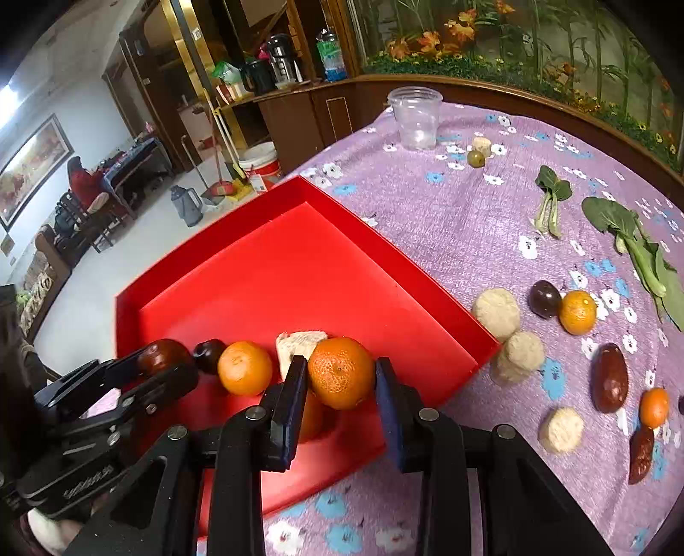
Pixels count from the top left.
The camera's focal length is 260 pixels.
Is the spot at (174, 119) more in the foreground than the spot at (175, 320)? Return JSON. Answer: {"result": false}
In this photo, does the spot at (186, 385) lie less than 0.097 m from the point the shot was taken from? Return JSON. Answer: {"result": false}
camera to the spot at (156, 159) distance pls
(Unit: m) Return JSON. Answer: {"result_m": 2.676}
Compute the depth of the spot at (433, 301) in camera coordinates. (Unit: m) Return JSON. Answer: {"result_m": 0.161}
